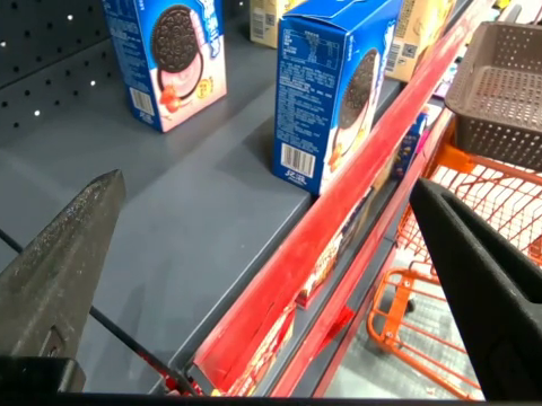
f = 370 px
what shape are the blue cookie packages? Upright rectangular boxes
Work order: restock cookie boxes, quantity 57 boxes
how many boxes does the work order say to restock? The work order says to restock 57 boxes.
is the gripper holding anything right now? No, nothing between the jaws
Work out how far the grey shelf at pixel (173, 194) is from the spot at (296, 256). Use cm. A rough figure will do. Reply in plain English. Looks like 11 centimetres.
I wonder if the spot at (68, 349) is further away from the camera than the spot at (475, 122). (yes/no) No
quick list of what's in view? Blue cookie boxes and yellowish packages on grey shelving with red edge strips, an orange wire cart, a brownish-grey plastic basket and two dark gripper jaws.
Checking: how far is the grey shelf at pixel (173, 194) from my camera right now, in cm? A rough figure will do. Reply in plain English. 29 centimetres, roughly.
